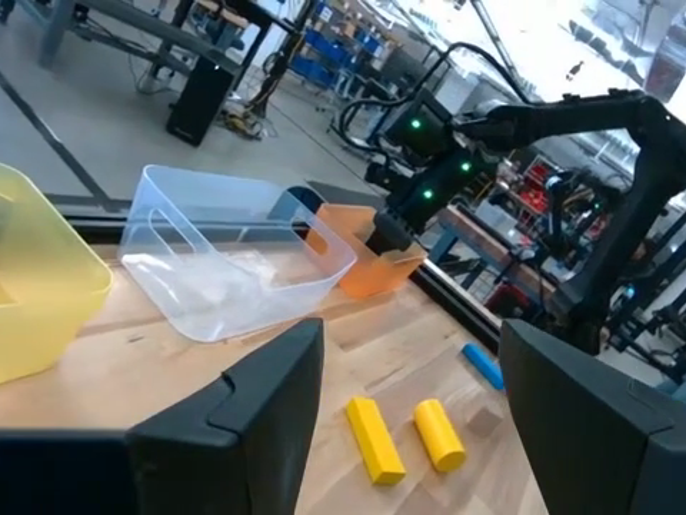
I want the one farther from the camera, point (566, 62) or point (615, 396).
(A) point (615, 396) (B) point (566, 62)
B
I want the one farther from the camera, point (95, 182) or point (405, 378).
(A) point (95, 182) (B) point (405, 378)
A
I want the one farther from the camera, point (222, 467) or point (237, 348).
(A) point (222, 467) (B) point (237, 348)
B
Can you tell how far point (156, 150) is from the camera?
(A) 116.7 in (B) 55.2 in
A
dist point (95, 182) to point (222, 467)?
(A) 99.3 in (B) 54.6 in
A
